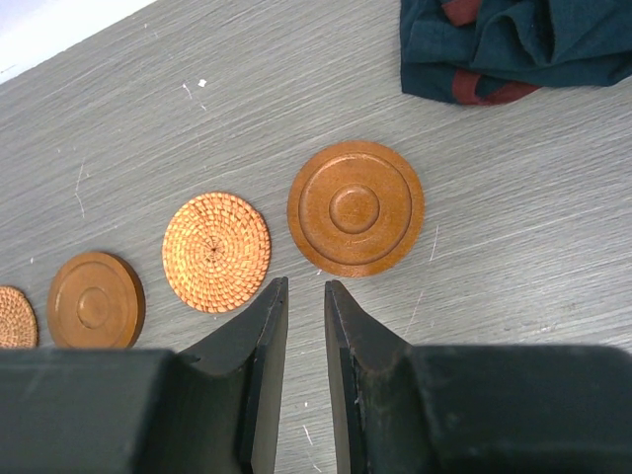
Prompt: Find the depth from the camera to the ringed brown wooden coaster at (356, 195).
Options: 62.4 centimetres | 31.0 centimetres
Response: 31.0 centimetres

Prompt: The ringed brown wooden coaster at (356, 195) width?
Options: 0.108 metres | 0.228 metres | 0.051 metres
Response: 0.108 metres

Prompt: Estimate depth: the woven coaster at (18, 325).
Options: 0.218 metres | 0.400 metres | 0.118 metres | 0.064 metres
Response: 0.400 metres

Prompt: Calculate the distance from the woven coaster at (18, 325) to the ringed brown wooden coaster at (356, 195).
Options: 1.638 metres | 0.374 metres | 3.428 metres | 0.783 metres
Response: 0.374 metres

